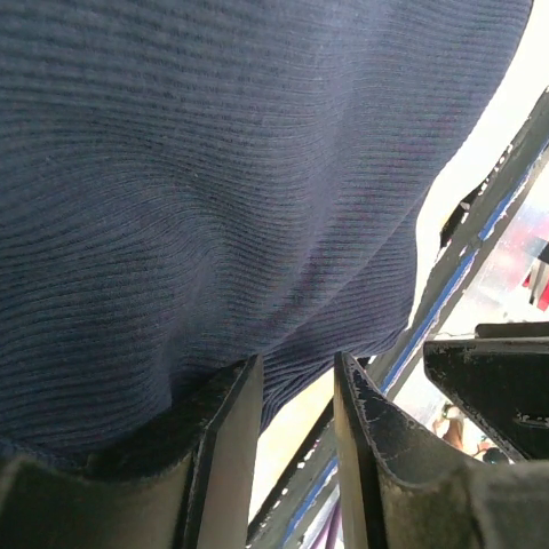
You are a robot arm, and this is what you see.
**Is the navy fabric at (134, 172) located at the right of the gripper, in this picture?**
no

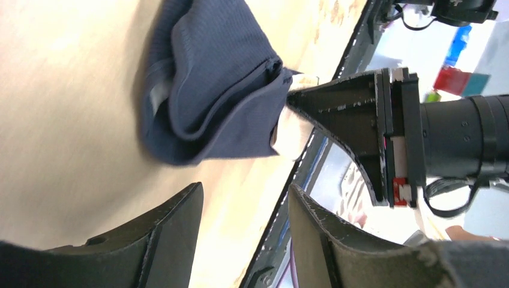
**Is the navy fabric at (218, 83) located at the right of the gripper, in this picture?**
no

